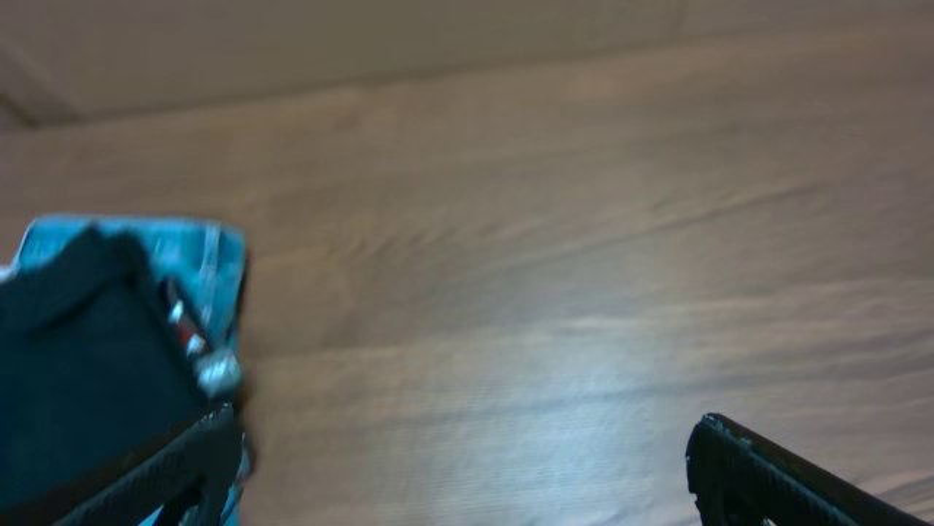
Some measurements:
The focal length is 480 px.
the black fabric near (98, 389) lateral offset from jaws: Left by 253 millimeters.
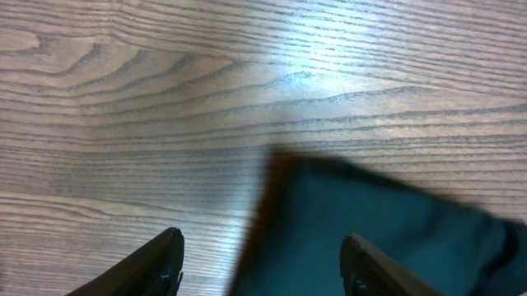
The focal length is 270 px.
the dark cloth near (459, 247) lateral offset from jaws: Right by 176 millimeters.
